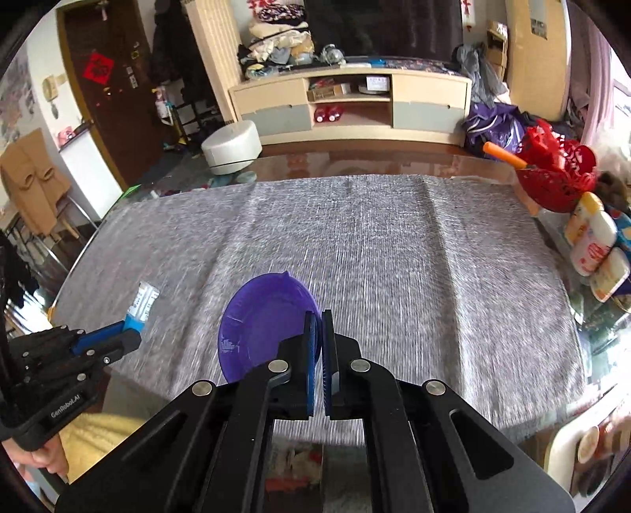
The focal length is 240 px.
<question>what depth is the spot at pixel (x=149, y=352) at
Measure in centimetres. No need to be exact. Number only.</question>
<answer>25</answer>
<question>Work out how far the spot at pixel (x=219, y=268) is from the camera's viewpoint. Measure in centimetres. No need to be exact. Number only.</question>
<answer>32</answer>
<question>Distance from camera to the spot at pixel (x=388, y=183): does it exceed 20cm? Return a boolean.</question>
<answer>true</answer>
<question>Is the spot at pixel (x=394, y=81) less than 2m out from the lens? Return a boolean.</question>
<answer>true</answer>
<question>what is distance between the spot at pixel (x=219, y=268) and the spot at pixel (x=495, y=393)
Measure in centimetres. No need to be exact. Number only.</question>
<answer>37</answer>
